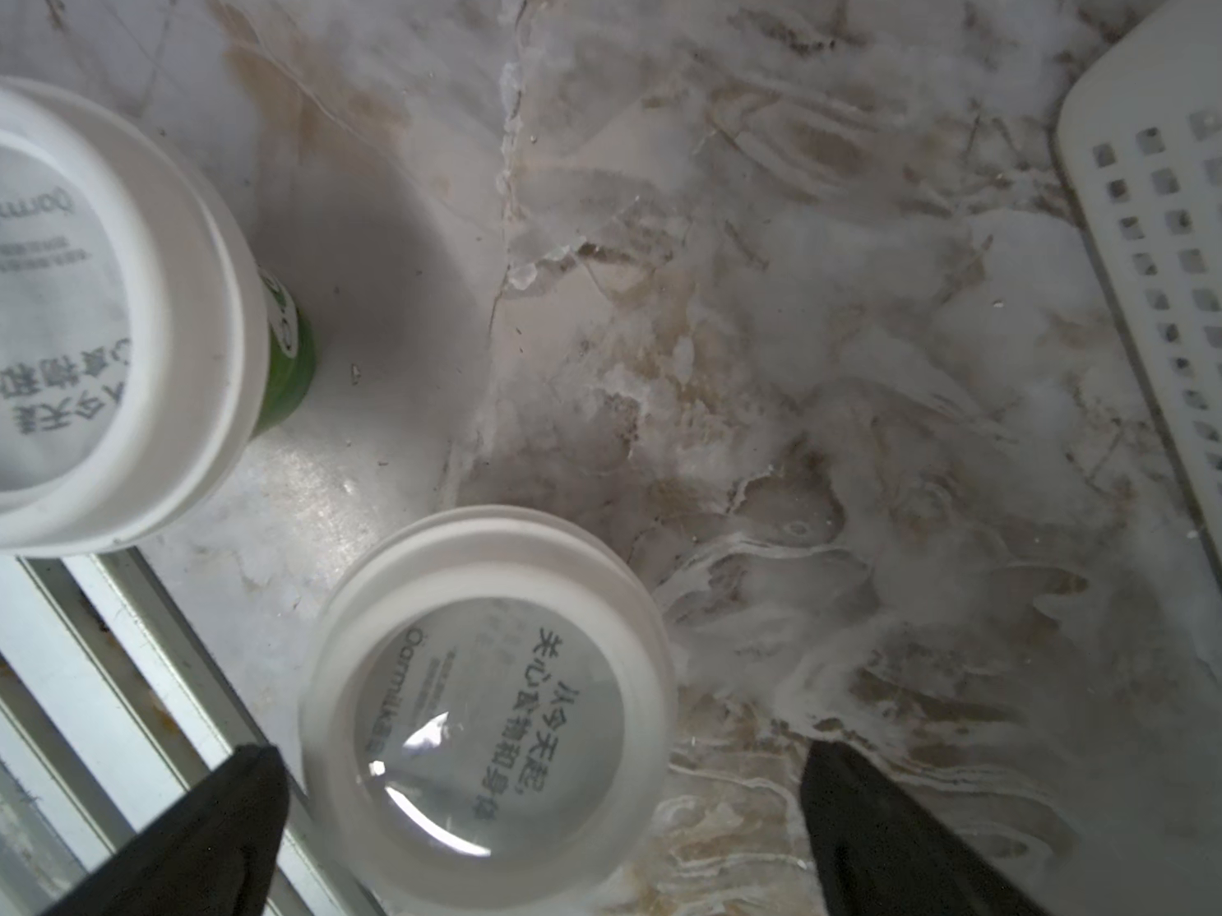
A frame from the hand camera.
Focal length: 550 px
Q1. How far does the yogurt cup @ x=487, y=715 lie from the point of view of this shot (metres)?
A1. 0.108 metres

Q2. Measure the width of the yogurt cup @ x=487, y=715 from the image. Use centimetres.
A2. 6.3 centimetres

